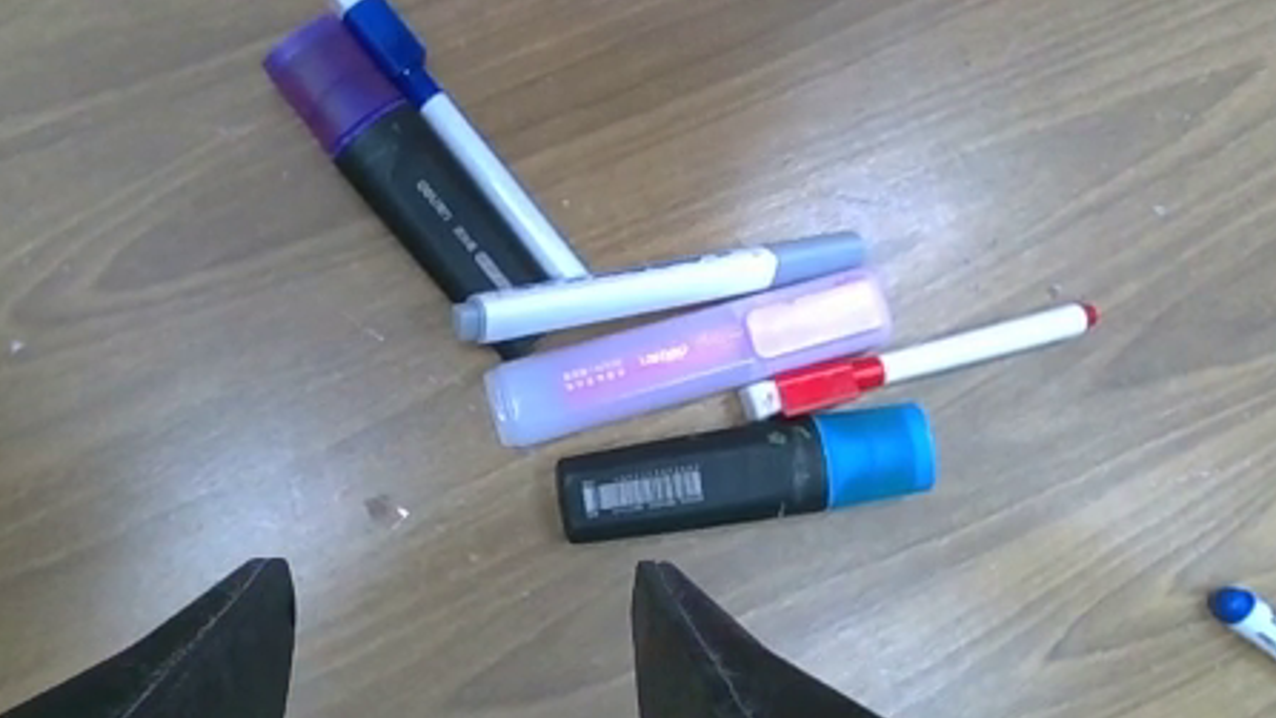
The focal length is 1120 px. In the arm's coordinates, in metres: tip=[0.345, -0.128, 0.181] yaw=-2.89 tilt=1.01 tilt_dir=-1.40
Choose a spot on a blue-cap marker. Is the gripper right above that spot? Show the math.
Blue-cap marker: pixel (376, 24)
Going straight down, the gripper lands at: (415, 590)
Offset right in the picture ≈ -0.013 m
Offset up in the picture ≈ 0.155 m
Picture right, in the arm's axes = (cos(yaw), sin(yaw)) = (cos(-2.89), sin(-2.89)) = (-0.969, -0.249)
Picture up, in the arm's axes = (-sin(yaw), cos(yaw)) = (0.249, -0.969)
Move = offset right × picture right + offset up × picture up = -0.013 × (-0.969, -0.249) + 0.155 × (0.249, -0.969) = (0.051, -0.147) m
Target = tip + move = (0.345, -0.128) + (0.051, -0.147) = (0.396, -0.275) m
Distance to move = √(0.051² + (-0.147)²) = 0.156 m
Lined up (within 0.02 m)? 0.156 ≥ 0.02, so no
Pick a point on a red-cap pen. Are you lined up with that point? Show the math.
Red-cap pen: pixel (822, 387)
Going straight down, the gripper lands at: (415, 590)
Offset right in the picture ≈ 0.114 m
Offset up in the picture ≈ 0.056 m
Picture right, in the arm's axes = (cos(yaw), sin(yaw)) = (cos(-2.89), sin(-2.89)) = (-0.969, -0.249)
Picture up, in the arm's axes = (-sin(yaw), cos(yaw)) = (0.249, -0.969)
Move = offset right × picture right + offset up × picture up = 0.114 × (-0.969, -0.249) + 0.056 × (0.249, -0.969) = (-0.097, -0.083) m
Target = tip + move = (0.345, -0.128) + (-0.097, -0.083) = (0.248, -0.211) m
Distance to move = √((-0.097)² + (-0.083)²) = 0.128 m
Lined up (within 0.02 m)? 0.128 ≥ 0.02, so no
